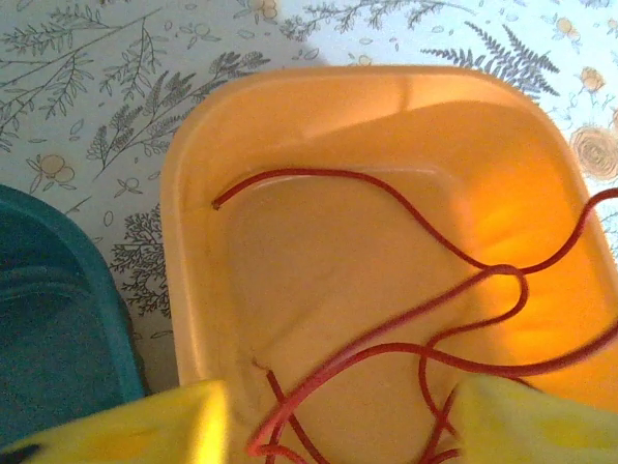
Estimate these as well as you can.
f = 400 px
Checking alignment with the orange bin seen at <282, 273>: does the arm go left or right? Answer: Left
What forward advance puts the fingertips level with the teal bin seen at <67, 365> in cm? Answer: 5.8 cm
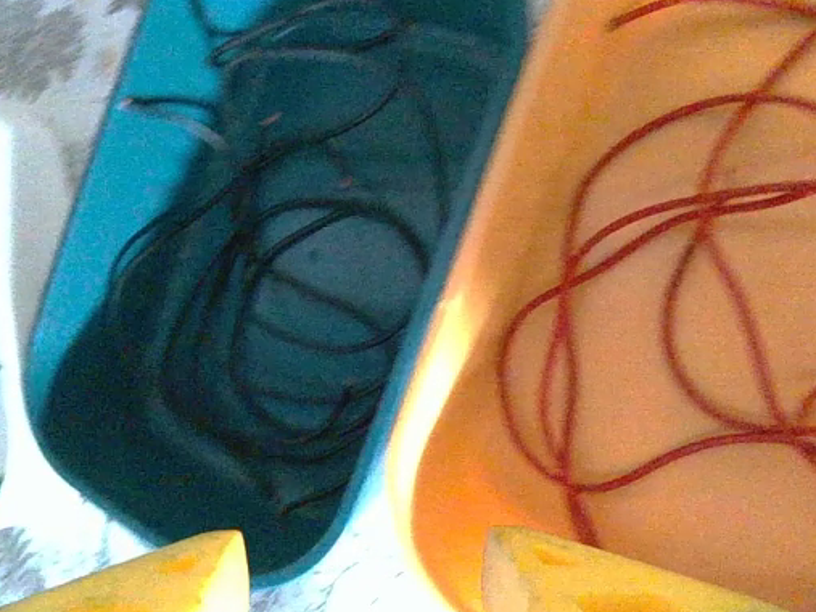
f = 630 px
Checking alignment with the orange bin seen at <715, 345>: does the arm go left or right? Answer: Right
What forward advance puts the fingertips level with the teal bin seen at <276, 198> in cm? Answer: 22.4 cm
